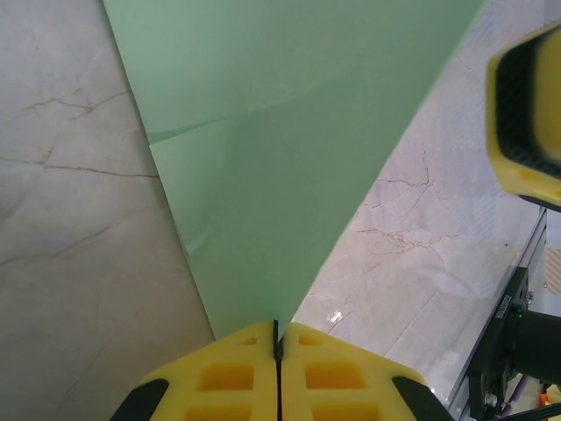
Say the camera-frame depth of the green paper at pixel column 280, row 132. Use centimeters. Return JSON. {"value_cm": 11.2}
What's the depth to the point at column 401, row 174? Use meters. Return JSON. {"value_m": 0.172}
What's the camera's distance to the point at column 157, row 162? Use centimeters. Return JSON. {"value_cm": 8.1}
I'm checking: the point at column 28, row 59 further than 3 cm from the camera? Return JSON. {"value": true}
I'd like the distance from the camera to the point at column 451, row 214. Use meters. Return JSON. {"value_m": 0.231}
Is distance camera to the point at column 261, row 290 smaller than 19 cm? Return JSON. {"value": true}
